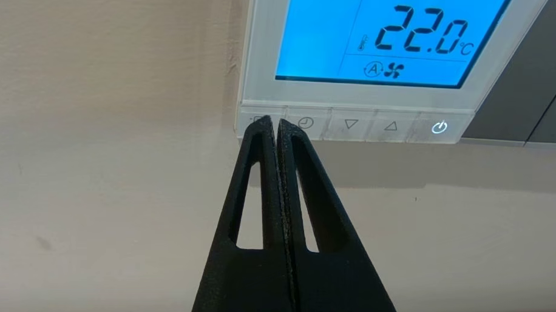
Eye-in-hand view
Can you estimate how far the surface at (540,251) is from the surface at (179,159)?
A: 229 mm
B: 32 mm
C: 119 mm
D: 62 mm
A
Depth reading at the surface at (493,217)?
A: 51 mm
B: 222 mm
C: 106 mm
B
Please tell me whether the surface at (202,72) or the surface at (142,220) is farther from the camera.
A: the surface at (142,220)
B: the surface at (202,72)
A
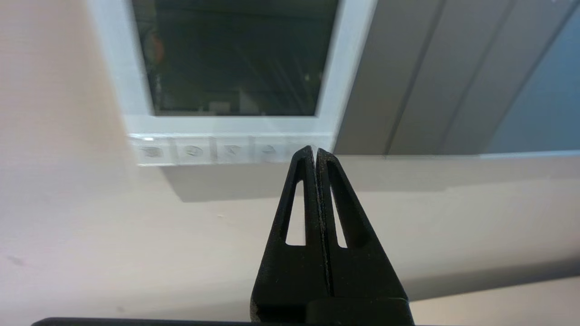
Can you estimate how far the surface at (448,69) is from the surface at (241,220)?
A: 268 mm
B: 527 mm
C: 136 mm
C
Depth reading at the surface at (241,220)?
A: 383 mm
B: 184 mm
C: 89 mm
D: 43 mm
B
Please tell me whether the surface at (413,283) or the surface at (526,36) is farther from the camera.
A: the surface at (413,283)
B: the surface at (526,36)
A
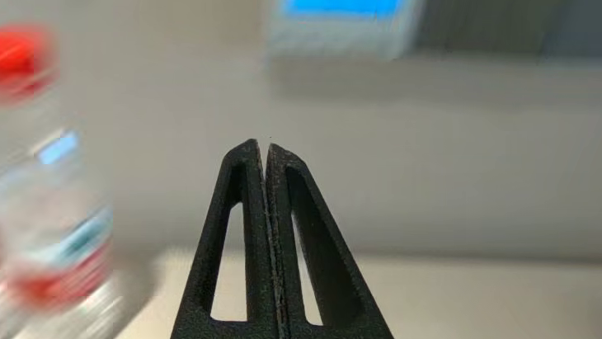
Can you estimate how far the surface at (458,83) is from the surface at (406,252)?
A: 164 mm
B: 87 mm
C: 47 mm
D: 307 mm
A
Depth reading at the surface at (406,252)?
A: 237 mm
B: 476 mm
B
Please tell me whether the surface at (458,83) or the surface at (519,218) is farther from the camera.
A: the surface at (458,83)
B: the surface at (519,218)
B
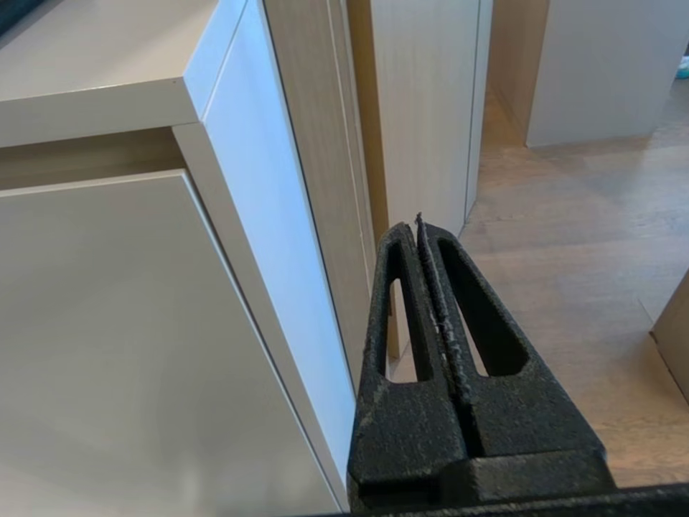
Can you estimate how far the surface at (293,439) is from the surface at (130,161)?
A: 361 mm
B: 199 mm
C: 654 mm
A
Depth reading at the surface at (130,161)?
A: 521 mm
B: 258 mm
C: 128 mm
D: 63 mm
B
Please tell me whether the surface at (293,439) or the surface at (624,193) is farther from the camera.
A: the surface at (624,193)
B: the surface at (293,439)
A
